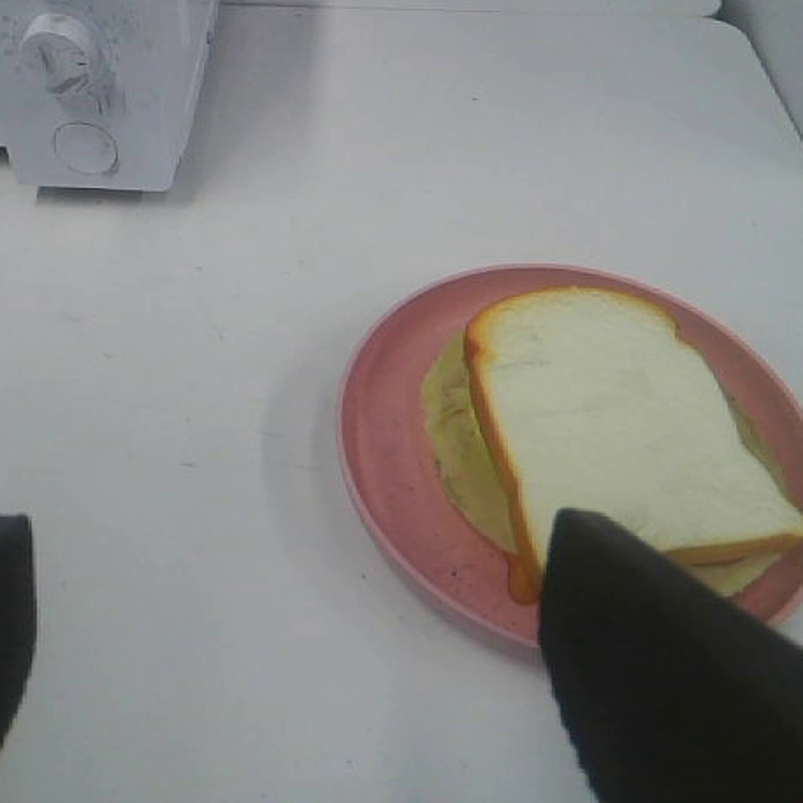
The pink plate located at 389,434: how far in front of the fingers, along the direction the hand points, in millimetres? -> Close to 273 mm.
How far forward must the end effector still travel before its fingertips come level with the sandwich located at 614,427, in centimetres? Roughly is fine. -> Looks like 23 cm.
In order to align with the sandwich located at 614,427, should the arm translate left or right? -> Hmm, right.
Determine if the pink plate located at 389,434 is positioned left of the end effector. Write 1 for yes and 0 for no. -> 0
